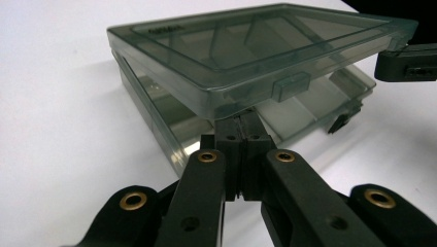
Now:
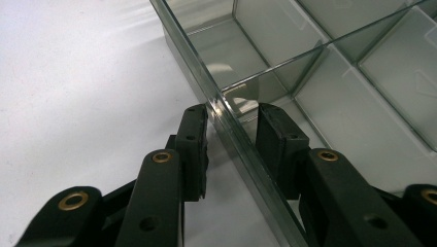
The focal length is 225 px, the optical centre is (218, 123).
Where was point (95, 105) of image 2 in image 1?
[66, 119]
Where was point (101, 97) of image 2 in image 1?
[71, 114]
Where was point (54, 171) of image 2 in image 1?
[30, 162]
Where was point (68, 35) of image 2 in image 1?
[47, 73]
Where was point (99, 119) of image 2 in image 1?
[69, 129]
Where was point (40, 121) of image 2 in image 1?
[21, 130]
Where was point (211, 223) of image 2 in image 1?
hidden
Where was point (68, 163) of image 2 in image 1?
[43, 156]
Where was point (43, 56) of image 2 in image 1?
[26, 86]
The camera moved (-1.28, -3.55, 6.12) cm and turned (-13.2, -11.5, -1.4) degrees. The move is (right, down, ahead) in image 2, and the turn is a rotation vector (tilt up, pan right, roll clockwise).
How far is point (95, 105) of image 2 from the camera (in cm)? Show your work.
Same point in image 1: (66, 119)
Lens distortion: small
Without the rotation = (66, 119) rotated by (13.2, 11.5, 1.4) degrees = (122, 66)
Disparity in y = 66 - 105 = -39 px
Pixels from centre = 66 - 123 = -57 px
Depth = (focal length * move down - pixels from centre * move ahead) / disparity = (225 * (-3.55) - (-57) * 6.12) / (-39) = (-798.75 - (-348.84)) / (-39) = -449.91 / (-39) = 11.5 cm
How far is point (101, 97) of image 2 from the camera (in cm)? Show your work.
Same point in image 1: (71, 114)
Lens distortion: small
Without the rotation = (71, 114) rotated by (13.2, 11.5, 1.4) degrees = (126, 61)
Disparity in y = 61 - 97 = -36 px
Pixels from centre = 61 - 123 = -62 px
Depth = (focal length * move down - pixels from centre * move ahead) / disparity = (225 * (-3.55) - (-62) * 6.12) / (-36) = (-798.75 - (-379.44)) / (-36) = -419.31 / (-36) = 11.6 cm
